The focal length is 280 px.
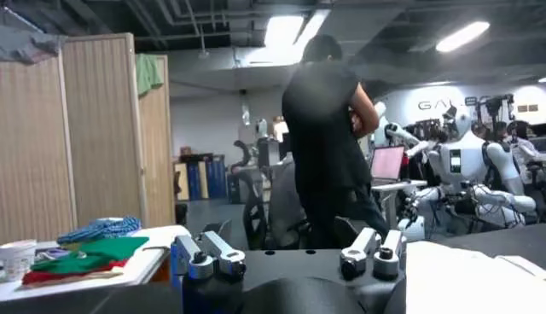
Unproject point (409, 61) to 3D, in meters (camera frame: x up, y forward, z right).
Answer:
(1.980, 5.684, 2.752)

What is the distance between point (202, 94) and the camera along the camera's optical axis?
593.4 centimetres

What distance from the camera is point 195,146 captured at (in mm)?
5883

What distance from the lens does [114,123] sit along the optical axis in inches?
74.17

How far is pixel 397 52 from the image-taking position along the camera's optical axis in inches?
224.21

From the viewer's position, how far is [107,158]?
6.158 feet

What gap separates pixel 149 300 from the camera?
522 millimetres

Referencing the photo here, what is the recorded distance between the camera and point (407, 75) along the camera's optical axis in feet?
18.65

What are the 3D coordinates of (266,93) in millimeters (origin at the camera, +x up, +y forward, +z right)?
(1394, 6054, -166)

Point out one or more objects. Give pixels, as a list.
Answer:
- shirt (465, 273)

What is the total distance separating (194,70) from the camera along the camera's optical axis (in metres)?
5.52
